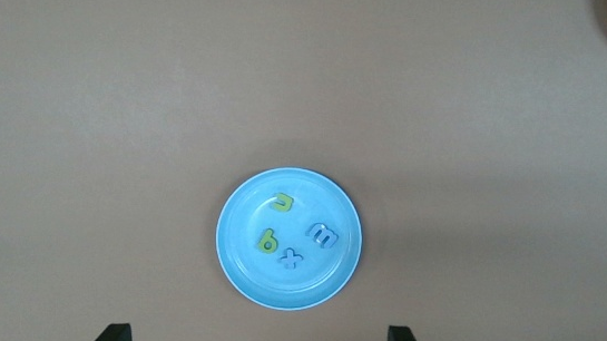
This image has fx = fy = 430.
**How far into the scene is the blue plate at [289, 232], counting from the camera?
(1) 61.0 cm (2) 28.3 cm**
(1)

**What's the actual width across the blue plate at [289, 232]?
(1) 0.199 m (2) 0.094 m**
(1)

